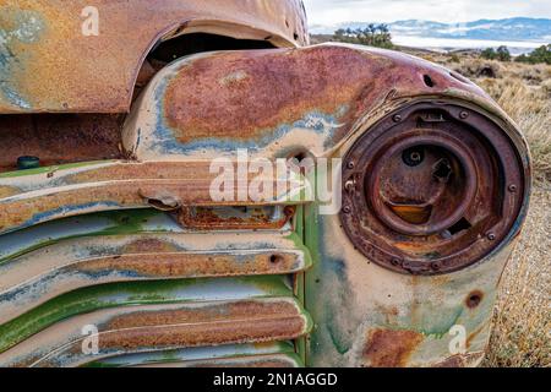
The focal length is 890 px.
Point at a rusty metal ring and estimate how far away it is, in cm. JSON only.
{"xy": [412, 184], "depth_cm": 109.9}
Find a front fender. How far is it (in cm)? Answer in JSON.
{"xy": [333, 126], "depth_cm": 105.9}
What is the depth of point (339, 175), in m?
1.067
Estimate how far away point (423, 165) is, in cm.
109.8
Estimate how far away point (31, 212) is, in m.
0.958
